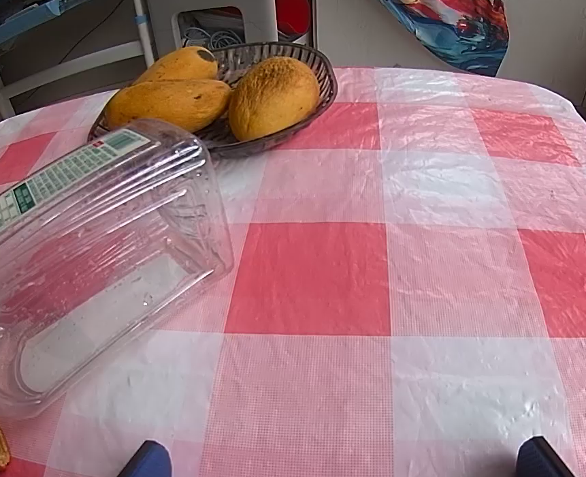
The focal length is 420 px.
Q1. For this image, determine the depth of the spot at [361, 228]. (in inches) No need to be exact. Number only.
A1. 6

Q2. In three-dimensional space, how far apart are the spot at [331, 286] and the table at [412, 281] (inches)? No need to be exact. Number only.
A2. 1

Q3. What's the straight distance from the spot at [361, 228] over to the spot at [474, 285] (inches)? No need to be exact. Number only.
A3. 2

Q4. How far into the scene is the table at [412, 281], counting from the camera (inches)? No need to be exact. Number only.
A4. 6

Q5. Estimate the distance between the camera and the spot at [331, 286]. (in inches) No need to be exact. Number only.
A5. 6

